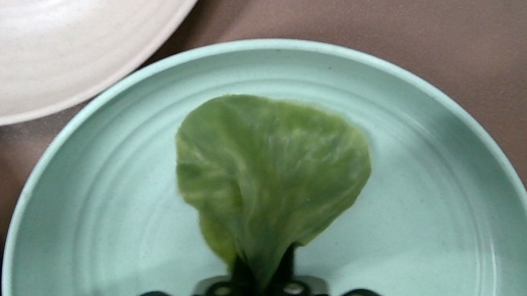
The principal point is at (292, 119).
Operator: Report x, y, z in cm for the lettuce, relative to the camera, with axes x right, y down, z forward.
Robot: [-0.7, 1.8, 13.5]
